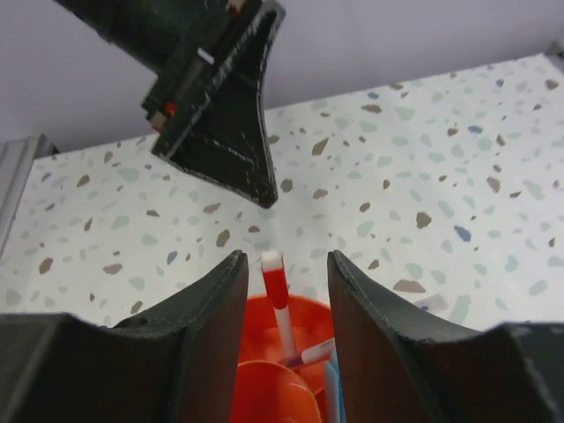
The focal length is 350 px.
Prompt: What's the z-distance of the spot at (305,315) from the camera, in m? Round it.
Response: Roughly 0.23 meters.

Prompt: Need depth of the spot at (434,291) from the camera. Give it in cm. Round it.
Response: Roughly 30 centimeters.

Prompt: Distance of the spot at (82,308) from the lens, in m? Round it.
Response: Looks like 0.33 meters.

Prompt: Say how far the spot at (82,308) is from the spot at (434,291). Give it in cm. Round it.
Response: About 33 centimeters, straight-line.

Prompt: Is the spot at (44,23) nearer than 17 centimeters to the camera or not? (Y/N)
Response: N

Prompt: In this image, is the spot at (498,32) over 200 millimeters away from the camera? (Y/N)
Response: Y

